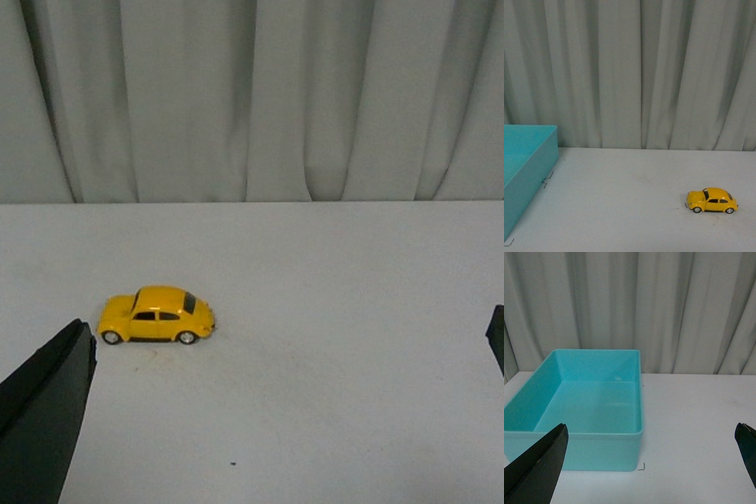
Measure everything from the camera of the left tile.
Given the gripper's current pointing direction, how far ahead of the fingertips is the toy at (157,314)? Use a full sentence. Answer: Only counting the approach direction, the toy at (157,314) is forward of the fingertip plane by 24.8cm.
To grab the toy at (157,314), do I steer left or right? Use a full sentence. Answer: The toy at (157,314) lies to the gripper's left.
